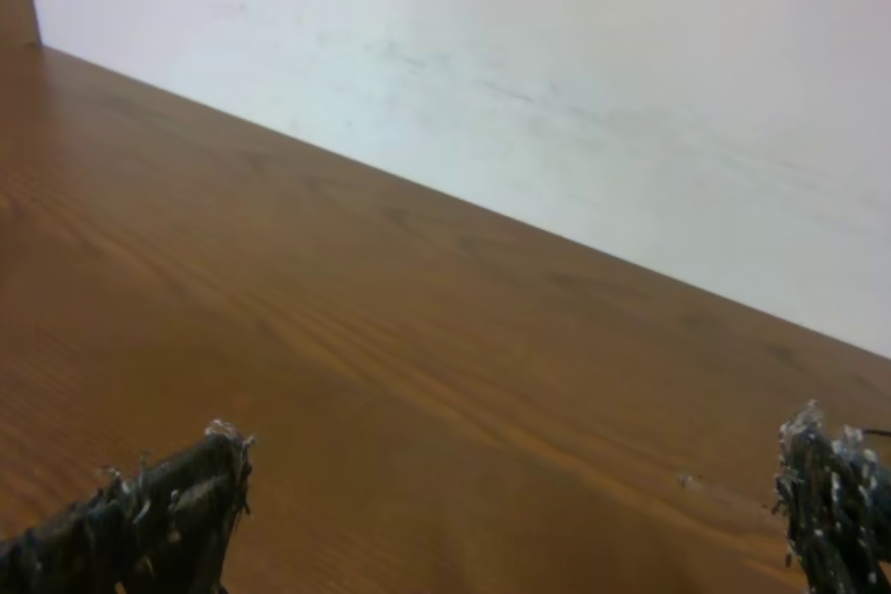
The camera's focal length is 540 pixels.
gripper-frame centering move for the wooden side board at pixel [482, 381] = left 18 mm / down 145 mm
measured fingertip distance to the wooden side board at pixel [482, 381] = 290 mm
